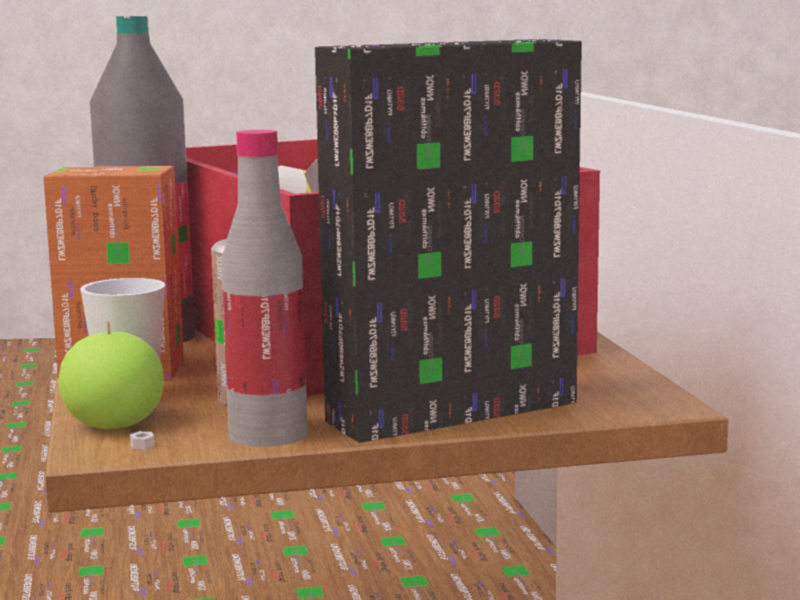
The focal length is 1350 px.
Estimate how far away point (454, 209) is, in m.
1.011
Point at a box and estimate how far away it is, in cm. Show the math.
Position in the image: (112, 245)
Endpoints: (50, 277), (178, 270)
Apparent size = sqrt((178 - 50)**2 + (277 - 270)**2) = 128 px
Physical size ~ 11.0 cm
Distance = focal length * physical size / apparent size = 1350 * 11.0 / 128 = 116.0 cm
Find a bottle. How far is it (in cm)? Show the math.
Position in the image: (263, 305)
Endpoints: (256, 129), (268, 446)
Apparent size = sqrt((268 - 256)**2 + (446 - 129)**2) = 317 px
Physical size ~ 23.4 cm
Distance = focal length * physical size / apparent size = 1350 * 23.4 / 317 = 99.7 cm
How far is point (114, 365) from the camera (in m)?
1.016
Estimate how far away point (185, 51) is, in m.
3.869
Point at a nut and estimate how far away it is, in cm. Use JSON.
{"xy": [142, 440], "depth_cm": 100.1}
